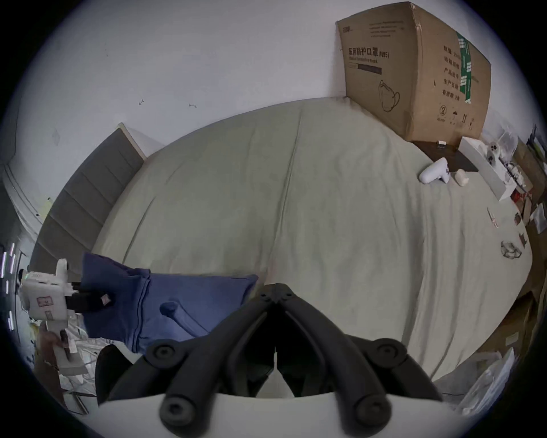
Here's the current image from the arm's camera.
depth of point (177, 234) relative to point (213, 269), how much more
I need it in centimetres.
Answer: 7.6 cm.
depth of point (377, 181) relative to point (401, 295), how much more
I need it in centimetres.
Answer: 13.1 cm.
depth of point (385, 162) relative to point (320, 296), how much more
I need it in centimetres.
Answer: 12.2 cm.
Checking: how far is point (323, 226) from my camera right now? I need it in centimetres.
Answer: 27.7 cm.
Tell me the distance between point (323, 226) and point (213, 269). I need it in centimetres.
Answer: 21.4 cm.
